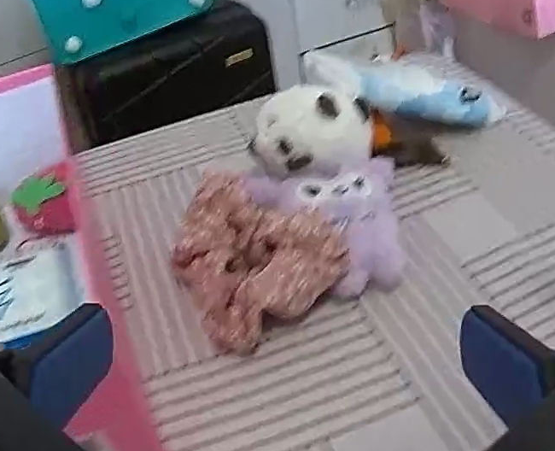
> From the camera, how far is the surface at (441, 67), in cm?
59.8
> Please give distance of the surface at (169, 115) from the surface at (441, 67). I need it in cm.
60.3
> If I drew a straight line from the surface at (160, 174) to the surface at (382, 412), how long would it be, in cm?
27.8
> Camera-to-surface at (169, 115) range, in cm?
108.8
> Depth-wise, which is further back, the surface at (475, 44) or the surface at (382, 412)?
surface at (475, 44)
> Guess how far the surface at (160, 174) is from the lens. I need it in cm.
50.9
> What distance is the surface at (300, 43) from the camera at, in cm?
138.3
